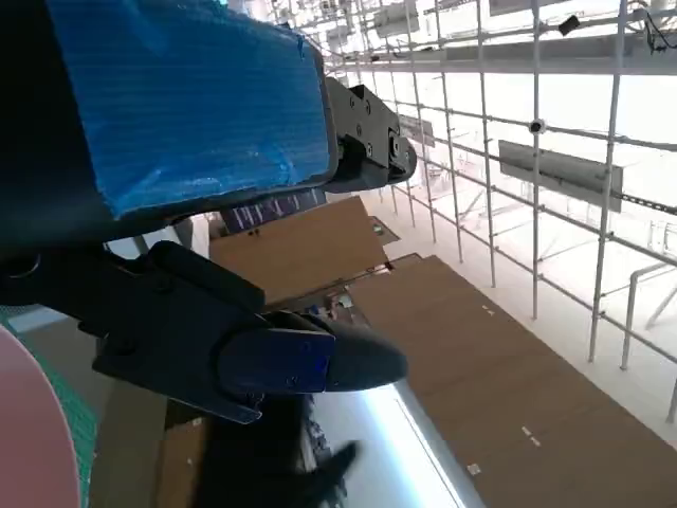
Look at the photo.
Straight-line distance, the point at <620, 253> to the bowl at <32, 434>: 3.70 meters.
Straight-line distance, the point at <646, 253> to the point at <168, 478>: 3.43 meters.
Straight-line distance, the point at <56, 380> to the point at <601, 304>: 3.63 meters.
